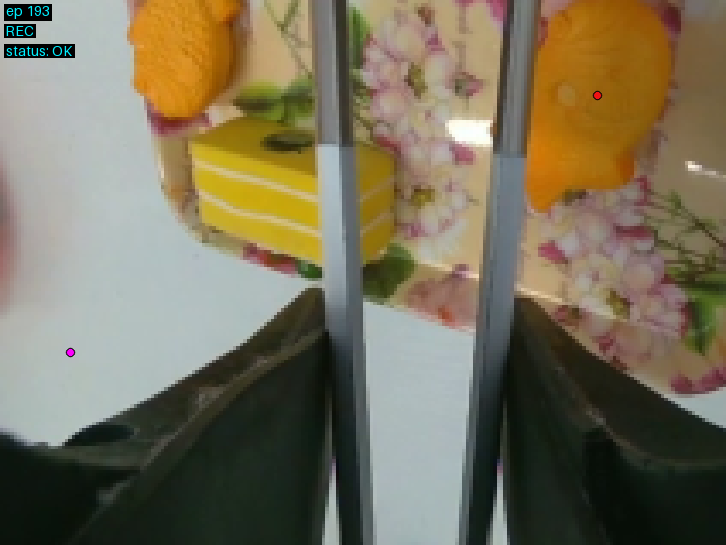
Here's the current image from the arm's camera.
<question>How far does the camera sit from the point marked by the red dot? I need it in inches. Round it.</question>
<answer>6 in.</answer>
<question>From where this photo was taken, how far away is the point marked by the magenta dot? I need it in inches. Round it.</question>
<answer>Its depth is about 17 in.</answer>
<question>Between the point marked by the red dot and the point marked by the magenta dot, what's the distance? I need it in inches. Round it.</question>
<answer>14 in or so.</answer>
